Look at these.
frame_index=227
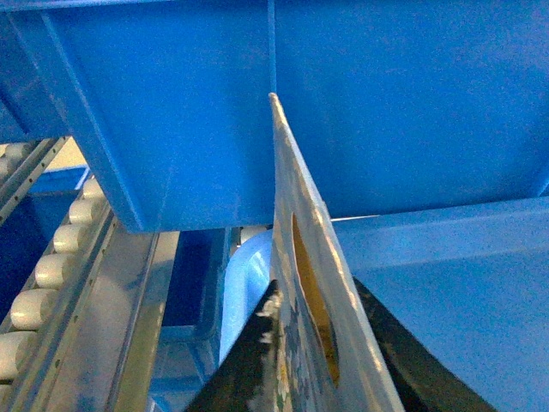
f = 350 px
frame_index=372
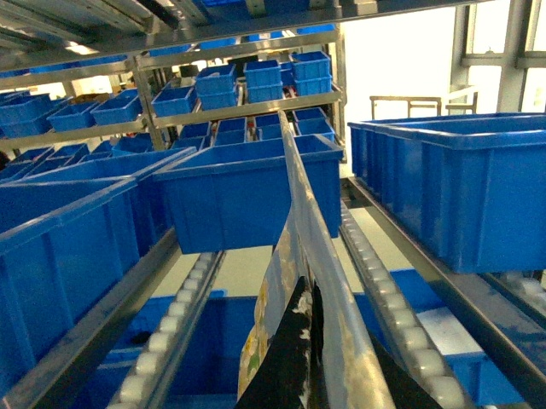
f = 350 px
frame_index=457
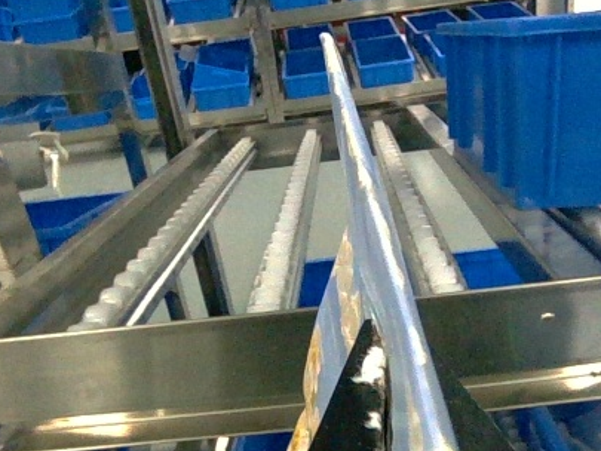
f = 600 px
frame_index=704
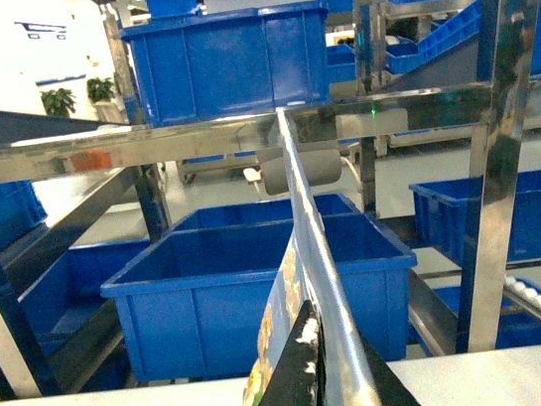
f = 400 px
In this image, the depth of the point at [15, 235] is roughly 755 mm.
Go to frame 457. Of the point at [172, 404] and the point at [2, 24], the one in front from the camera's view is the point at [172, 404].
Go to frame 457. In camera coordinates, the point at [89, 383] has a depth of 472 mm.
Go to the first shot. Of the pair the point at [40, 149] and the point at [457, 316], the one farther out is the point at [40, 149].
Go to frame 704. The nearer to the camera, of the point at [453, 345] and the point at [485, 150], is the point at [485, 150].
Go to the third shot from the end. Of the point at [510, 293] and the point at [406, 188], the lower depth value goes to the point at [510, 293].
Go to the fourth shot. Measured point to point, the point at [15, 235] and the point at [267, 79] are 550 mm apart.
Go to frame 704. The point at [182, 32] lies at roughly 669 mm from the camera.
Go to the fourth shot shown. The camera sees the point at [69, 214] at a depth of 831 mm.
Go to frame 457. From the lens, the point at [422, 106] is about 1314 mm away.
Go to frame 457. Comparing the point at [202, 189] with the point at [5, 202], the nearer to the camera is the point at [5, 202].
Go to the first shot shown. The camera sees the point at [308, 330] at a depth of 98 mm.
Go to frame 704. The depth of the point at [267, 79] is 683 mm.
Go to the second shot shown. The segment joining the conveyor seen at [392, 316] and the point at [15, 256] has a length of 450 mm.
